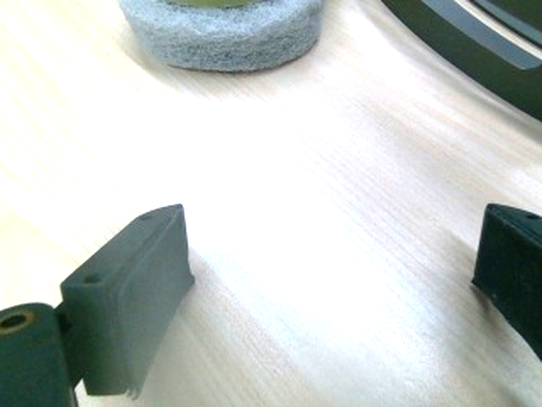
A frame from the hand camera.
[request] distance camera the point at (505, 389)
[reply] Around 3.3 in
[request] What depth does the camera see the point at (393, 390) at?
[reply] Around 3.4 in
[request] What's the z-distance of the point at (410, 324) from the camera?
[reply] Around 3.7 in
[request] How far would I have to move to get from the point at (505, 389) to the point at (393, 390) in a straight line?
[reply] Around 1.1 in
